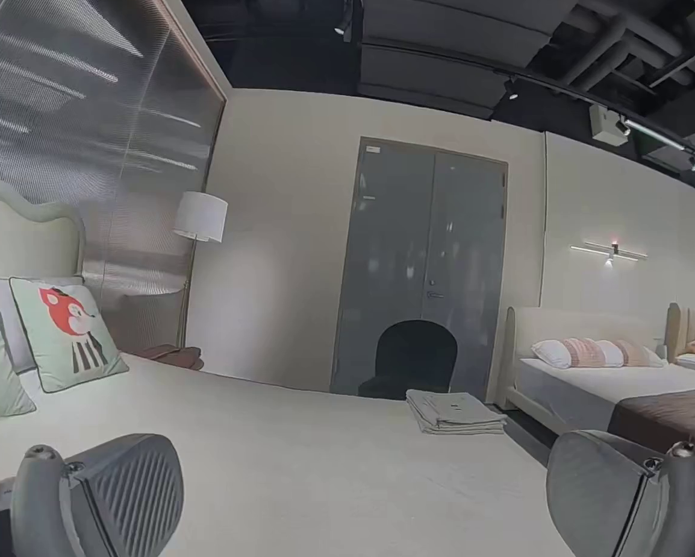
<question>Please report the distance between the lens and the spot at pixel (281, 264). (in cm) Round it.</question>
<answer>293</answer>
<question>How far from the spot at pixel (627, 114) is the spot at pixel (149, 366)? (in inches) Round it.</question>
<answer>152</answer>
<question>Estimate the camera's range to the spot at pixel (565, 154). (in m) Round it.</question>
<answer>2.96</answer>
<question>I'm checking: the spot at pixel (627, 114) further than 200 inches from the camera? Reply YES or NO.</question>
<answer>NO.</answer>
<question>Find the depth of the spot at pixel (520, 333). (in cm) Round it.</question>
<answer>270</answer>
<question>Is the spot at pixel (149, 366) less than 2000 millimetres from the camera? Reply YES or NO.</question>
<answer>YES.</answer>
